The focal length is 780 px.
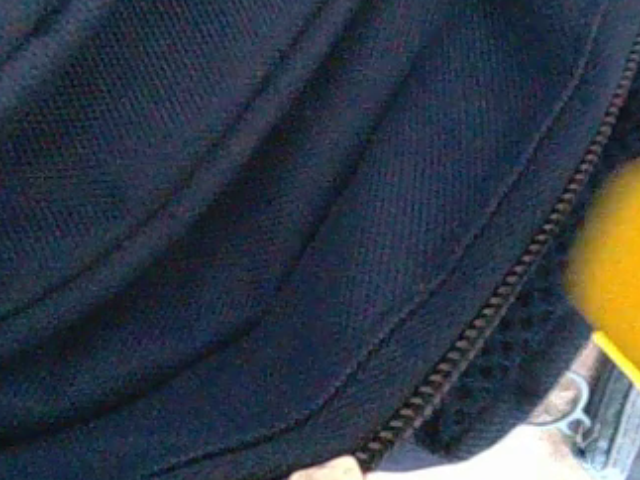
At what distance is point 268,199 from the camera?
11.1cm

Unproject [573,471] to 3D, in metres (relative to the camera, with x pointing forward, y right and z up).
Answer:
(0.246, 0.079, -0.072)

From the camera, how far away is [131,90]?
0.10 m

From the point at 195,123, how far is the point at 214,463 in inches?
1.89

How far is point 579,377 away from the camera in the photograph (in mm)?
245

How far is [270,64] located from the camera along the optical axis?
0.11m

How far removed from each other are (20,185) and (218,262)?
0.03 metres

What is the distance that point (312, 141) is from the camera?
0.11 metres

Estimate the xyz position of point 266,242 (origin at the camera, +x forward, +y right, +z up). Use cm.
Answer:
(11.1, -0.8, 0.0)

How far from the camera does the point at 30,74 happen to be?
92 millimetres

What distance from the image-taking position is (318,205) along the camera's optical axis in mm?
112

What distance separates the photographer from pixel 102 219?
0.330 ft

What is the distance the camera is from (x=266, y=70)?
108mm

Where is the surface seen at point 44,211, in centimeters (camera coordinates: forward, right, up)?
(9.8, -3.5, 0.4)
